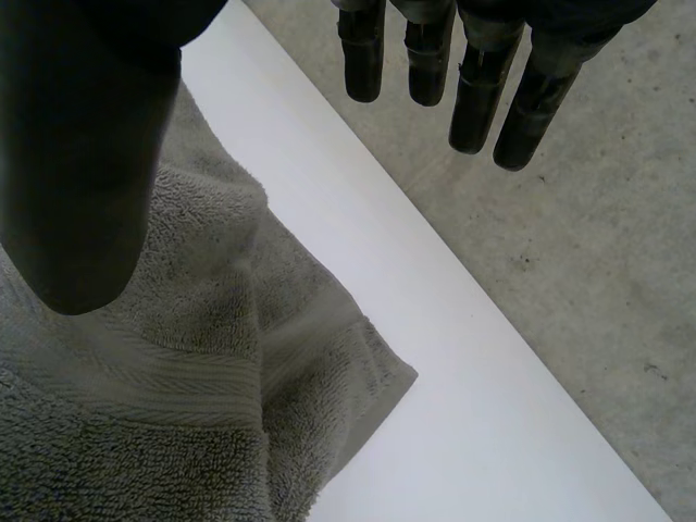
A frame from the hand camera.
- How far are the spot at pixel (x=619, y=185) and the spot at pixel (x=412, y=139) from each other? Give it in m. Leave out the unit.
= 0.303
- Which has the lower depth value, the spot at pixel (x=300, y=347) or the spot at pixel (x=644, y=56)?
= spot at pixel (x=300, y=347)
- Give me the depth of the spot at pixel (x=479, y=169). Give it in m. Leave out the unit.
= 0.646
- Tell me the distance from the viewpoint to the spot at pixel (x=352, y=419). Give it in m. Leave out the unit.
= 0.279
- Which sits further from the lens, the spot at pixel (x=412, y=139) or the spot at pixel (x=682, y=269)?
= spot at pixel (x=412, y=139)
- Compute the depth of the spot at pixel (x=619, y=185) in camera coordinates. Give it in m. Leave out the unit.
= 0.550
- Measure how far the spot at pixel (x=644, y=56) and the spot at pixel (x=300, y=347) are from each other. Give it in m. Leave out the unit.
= 0.559
